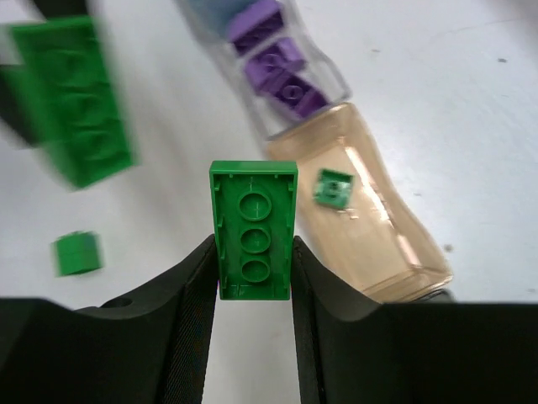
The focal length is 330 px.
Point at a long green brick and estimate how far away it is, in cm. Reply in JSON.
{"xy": [251, 223], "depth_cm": 12.8}
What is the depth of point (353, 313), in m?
0.07
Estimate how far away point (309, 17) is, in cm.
35.5
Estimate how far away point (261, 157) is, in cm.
34.9
